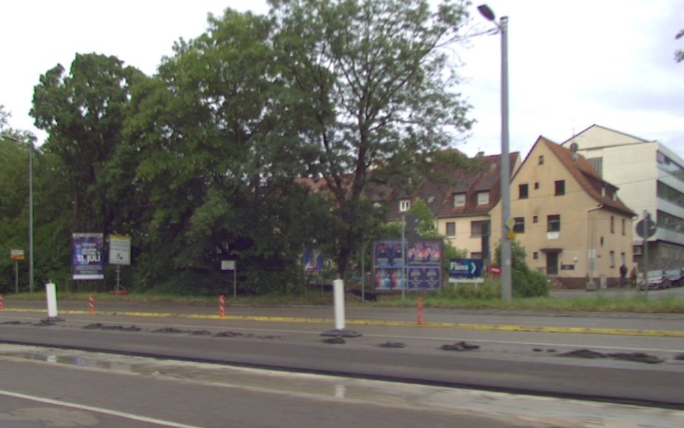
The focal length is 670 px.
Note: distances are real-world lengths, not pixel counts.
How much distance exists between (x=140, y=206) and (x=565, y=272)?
116ft

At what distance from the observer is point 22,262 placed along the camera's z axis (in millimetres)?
41064

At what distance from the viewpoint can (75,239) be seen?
3743cm

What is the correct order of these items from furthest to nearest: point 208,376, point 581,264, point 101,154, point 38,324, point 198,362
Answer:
point 581,264, point 101,154, point 38,324, point 198,362, point 208,376

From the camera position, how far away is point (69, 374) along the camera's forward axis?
9977mm

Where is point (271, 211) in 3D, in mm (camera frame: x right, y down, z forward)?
(-3694, -91, 34921)

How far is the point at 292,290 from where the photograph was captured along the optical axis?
33.6m

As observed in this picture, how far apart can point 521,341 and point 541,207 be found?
1850 inches

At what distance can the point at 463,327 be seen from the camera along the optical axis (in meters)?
18.2

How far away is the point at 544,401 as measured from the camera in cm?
817

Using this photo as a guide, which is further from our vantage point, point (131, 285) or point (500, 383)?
point (131, 285)

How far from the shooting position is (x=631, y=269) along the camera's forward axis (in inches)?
2593

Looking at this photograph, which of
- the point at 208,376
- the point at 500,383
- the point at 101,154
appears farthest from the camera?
the point at 101,154

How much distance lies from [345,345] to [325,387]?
14.2ft

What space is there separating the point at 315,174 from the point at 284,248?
4.24 metres

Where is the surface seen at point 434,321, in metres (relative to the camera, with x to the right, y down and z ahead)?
(2.80, 3.22, 20.99)

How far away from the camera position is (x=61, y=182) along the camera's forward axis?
43.6m

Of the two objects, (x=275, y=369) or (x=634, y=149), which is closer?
(x=275, y=369)

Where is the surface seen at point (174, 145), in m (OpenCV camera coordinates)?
(-8.66, -3.46, 34.11)

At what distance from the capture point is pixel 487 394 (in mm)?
8674

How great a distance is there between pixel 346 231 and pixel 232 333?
46.7 ft

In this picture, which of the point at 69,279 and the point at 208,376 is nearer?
the point at 208,376

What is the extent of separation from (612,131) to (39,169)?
60015 millimetres
